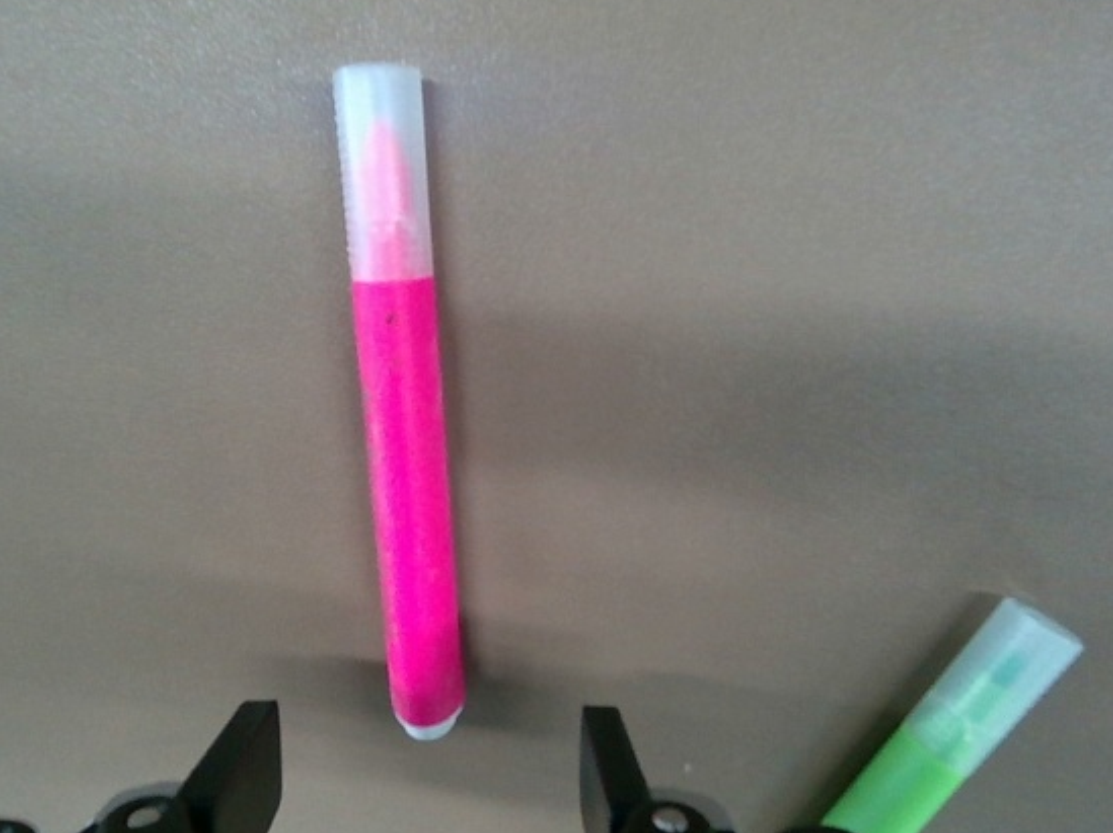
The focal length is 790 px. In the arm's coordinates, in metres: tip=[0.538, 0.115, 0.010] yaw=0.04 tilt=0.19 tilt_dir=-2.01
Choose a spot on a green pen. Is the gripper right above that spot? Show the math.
Green pen: pixel (957, 761)
Going straight down, the gripper lands at: (436, 739)
Offset right in the picture ~ 0.108 m
Offset up in the picture ~ -0.003 m
Picture right, in the arm's axes = (cos(yaw), sin(yaw)) = (cos(0.04), sin(0.04)) = (0.999, 0.040)
Picture up, in the arm's axes = (-sin(yaw), cos(yaw)) = (-0.040, 0.999)
Move = offset right * picture right + offset up * picture up = 0.108 * (0.999, 0.040) + (-0.003) * (-0.040, 0.999) = (0.108, 0.001) m
Target = tip + move = (0.538, 0.115) + (0.108, 0.001) = (0.646, 0.116) m
Distance to move = sqrt(0.108**2 + 0.001**2) = 0.108 m
Lined up (within 0.02 m)? 0.108 >= 0.02, so no
